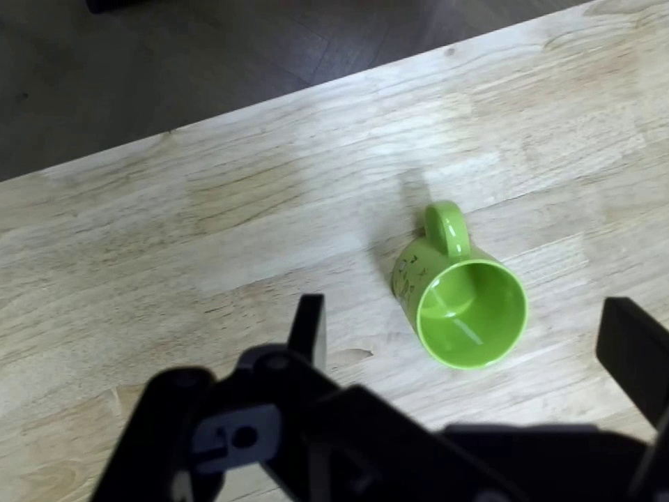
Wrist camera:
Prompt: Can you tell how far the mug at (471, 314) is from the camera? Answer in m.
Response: Its depth is about 0.442 metres.

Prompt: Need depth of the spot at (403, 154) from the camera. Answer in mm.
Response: The spot at (403, 154) sits about 427 millimetres away.

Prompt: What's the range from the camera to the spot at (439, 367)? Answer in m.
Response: Somewhere near 0.481 metres.

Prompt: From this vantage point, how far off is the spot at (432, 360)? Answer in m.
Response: About 0.479 metres.

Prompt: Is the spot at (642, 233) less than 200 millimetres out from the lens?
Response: no

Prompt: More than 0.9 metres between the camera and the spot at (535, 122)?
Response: no

